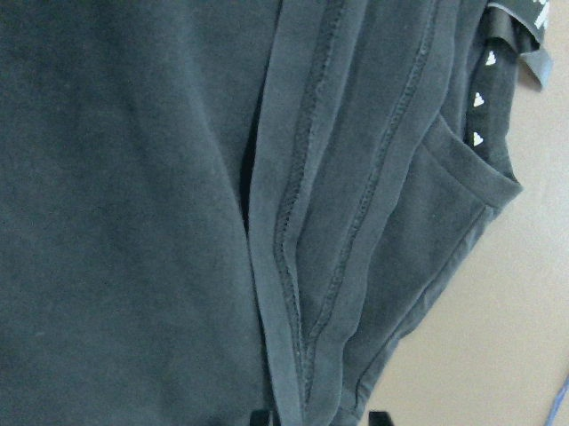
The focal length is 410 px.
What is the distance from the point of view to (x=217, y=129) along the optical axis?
150 mm

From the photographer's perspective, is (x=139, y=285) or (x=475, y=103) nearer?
(x=139, y=285)

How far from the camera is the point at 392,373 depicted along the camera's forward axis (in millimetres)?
218

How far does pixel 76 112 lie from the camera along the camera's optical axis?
0.132 meters

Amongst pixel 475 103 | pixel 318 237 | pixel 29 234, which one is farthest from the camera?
pixel 475 103

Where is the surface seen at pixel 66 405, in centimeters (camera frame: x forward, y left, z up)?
(14.7, 7.9, -7.0)

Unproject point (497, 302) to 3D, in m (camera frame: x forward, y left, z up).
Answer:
(0.241, -0.124, -0.053)

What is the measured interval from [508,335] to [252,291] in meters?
0.180

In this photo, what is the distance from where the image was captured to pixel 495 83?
20.2cm

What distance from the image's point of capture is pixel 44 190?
132 millimetres

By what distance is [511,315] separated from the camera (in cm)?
24.9

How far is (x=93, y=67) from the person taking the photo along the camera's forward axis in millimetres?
131

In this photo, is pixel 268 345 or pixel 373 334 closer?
pixel 268 345

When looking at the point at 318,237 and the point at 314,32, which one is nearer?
the point at 314,32

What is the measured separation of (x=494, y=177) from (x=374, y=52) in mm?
86

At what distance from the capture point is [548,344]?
271 millimetres

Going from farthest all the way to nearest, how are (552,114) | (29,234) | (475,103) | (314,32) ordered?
(552,114) > (475,103) > (314,32) > (29,234)

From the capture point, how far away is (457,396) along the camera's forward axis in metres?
0.244

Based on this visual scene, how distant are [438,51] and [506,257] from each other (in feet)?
0.419

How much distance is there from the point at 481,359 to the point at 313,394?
0.391 feet

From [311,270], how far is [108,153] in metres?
0.096

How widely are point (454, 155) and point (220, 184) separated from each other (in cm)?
11.6

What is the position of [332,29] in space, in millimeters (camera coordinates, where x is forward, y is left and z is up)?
(156, -18, 69)
